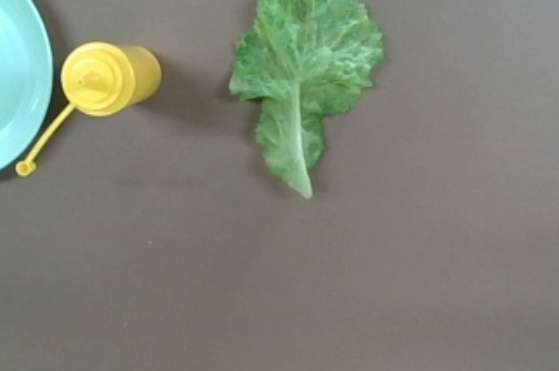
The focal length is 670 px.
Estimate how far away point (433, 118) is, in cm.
57.2
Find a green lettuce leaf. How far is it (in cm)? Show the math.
Location: (309, 54)
Opposite edges: (236, 47), (349, 107)
Apparent span = √((349 - 236)² + (107 - 47)²) = 128 px
Physical span ≈ 10.7 cm
Depth = focal length · physical span / apparent span = 670 · 10.7 / 128 = 56.0 cm
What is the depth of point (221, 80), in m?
0.573
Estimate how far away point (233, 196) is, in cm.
59.3
